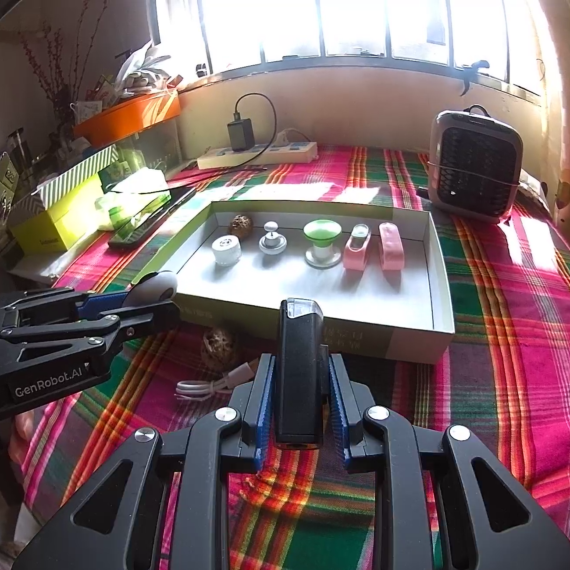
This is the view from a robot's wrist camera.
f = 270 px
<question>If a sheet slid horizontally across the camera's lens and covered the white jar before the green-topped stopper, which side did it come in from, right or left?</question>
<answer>Left.</answer>
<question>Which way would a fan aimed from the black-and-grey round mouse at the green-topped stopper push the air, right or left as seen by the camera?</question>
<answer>Right.</answer>
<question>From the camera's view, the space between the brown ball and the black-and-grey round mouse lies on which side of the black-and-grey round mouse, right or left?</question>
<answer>Right.</answer>
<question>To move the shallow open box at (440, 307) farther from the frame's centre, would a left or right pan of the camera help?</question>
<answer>Left.</answer>
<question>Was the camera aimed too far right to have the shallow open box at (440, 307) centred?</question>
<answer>No.</answer>
